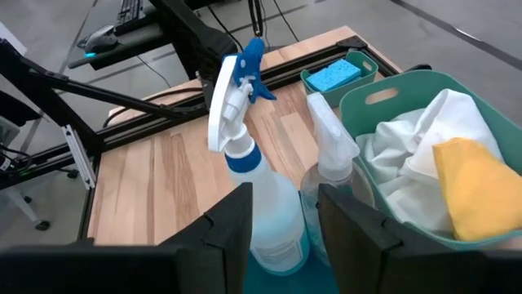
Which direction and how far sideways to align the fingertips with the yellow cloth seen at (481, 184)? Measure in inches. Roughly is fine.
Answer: About 11 in right.
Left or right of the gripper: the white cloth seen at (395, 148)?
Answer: Pretty sure it's right.
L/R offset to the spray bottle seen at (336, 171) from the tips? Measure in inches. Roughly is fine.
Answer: About 2 in right.
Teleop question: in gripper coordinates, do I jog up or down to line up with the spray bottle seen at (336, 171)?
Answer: Move down.
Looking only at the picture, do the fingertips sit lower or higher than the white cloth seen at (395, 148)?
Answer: The fingertips are lower in the picture.
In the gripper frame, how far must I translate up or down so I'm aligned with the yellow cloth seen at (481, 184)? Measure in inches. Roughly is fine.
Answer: Move 4 in down.
